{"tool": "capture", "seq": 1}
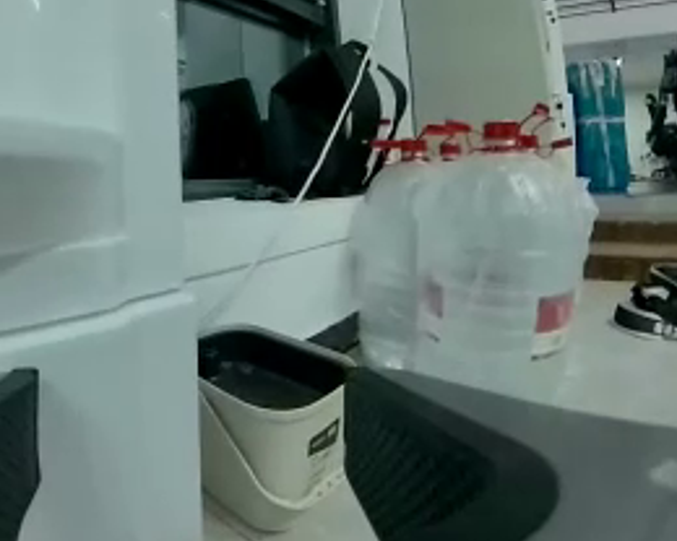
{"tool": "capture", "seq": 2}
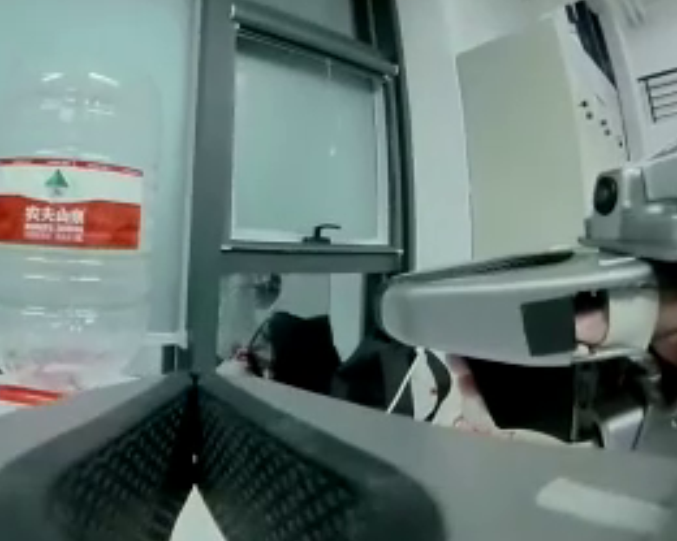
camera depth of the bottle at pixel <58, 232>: 333 mm.
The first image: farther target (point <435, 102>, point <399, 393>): Point <435, 102>.
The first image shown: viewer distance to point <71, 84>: 97 mm.
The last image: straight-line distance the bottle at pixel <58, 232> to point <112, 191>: 77 mm.
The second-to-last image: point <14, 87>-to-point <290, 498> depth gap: 368 mm.
